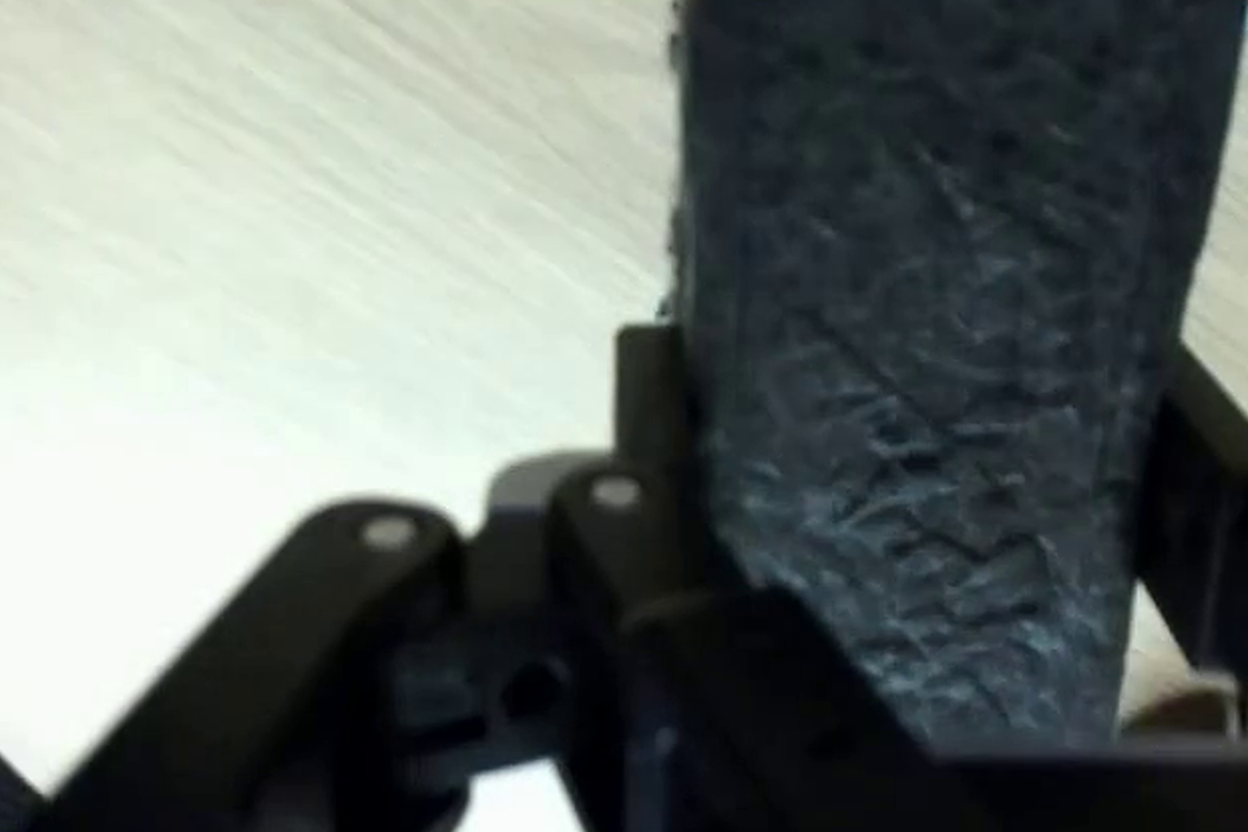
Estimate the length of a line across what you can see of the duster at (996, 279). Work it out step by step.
True size ≈ 4.9 cm
Edges: (671, 254), (1186, 295)
Apparent size = √((1186 − 671)² + (295 − 254)²) = 517 px
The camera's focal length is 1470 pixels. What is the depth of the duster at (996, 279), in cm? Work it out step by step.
Depth = focal length × true size / apparent size = 1470 × 4.9 / 517 = 13.9 cm
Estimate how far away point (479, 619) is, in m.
0.116
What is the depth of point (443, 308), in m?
0.337
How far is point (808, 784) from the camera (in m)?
0.084
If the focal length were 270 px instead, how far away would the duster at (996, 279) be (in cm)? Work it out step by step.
Depth = focal length × true size / apparent size = 270 × 4.9 / 517 = 2.6 cm
